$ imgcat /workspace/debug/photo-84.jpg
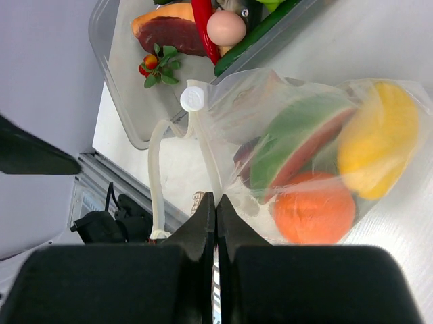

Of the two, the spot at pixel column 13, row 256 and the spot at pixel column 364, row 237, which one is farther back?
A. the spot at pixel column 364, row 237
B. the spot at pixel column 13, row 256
B. the spot at pixel column 13, row 256

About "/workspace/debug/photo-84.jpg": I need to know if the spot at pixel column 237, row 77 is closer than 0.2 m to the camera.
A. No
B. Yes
A. No

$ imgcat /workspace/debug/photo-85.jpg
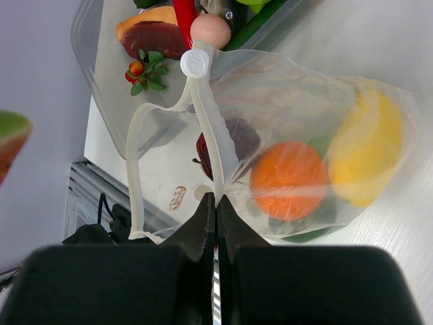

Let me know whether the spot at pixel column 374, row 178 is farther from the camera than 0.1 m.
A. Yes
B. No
A. Yes

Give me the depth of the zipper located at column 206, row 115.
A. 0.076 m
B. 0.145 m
B. 0.145 m

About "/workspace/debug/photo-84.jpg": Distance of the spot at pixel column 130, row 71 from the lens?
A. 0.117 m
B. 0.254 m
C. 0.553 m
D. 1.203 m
C. 0.553 m

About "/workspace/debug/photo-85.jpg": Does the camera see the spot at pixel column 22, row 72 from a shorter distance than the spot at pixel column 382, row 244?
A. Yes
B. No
B. No

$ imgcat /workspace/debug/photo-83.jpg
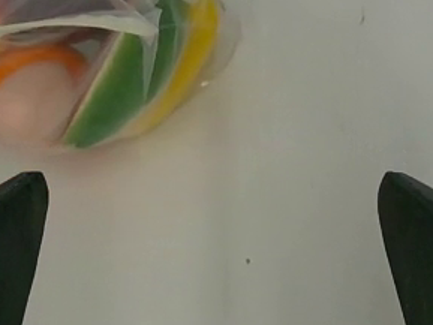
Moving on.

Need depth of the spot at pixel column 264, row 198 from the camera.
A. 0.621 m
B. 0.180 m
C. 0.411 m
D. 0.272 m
C. 0.411 m

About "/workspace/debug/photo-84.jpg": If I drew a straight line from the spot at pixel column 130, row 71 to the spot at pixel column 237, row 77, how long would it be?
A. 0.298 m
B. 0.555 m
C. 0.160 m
A. 0.298 m

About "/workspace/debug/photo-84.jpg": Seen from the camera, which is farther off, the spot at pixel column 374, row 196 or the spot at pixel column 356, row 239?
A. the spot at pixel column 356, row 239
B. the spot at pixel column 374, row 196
A. the spot at pixel column 356, row 239

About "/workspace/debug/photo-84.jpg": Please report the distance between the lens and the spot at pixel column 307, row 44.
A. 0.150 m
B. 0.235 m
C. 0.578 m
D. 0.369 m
D. 0.369 m

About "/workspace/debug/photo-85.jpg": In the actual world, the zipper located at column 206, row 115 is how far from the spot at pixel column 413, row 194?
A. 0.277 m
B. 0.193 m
A. 0.277 m

